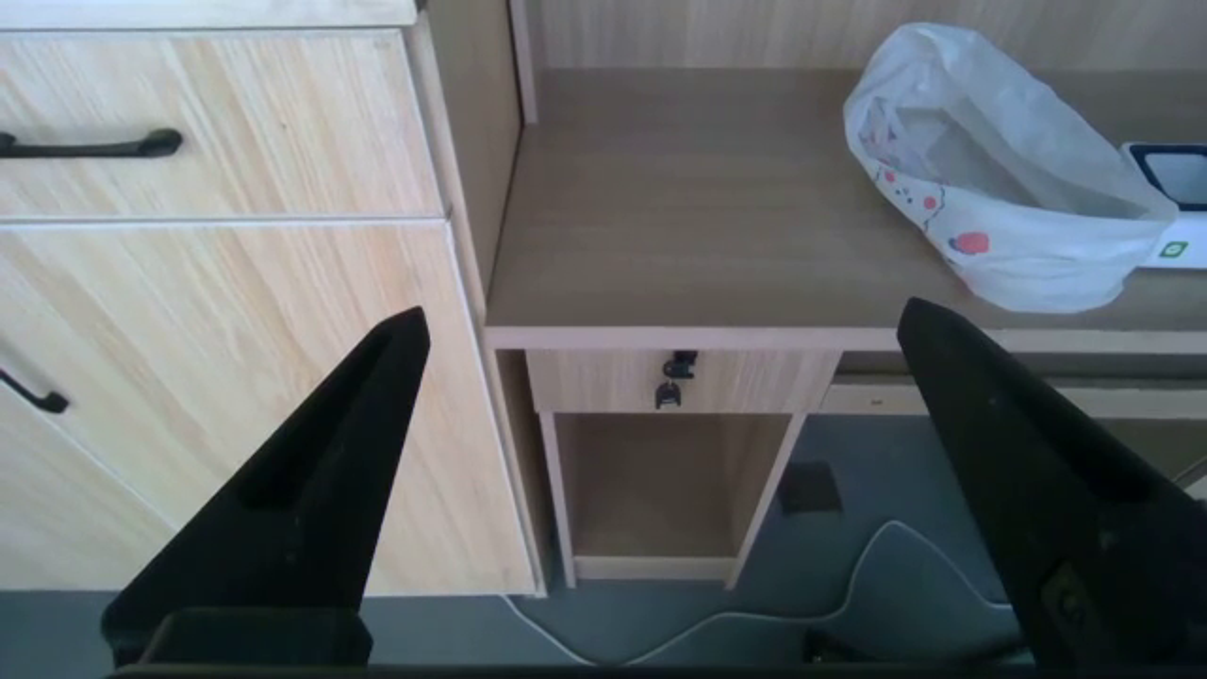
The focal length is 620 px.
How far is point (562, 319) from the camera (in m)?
0.539
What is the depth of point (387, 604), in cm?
107.9
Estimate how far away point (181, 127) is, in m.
0.390
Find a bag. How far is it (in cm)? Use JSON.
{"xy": [1000, 170], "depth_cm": 64.0}
